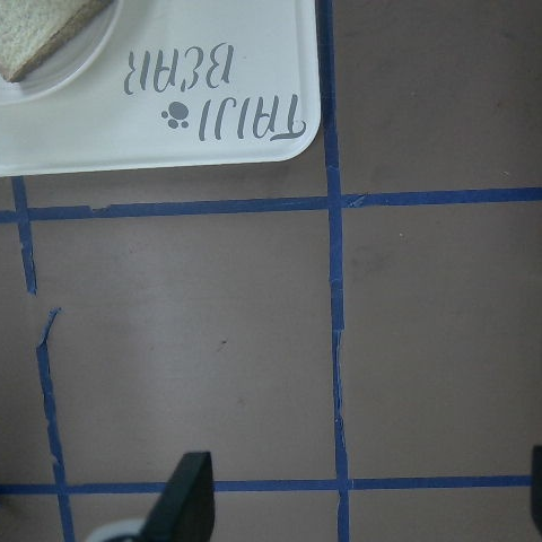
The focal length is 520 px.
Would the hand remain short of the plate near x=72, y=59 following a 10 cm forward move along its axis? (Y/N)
Y
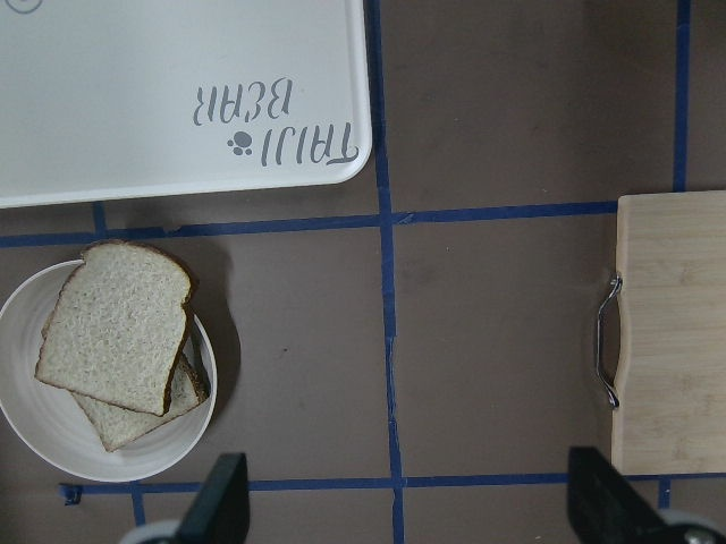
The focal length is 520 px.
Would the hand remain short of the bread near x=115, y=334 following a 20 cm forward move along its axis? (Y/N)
Y
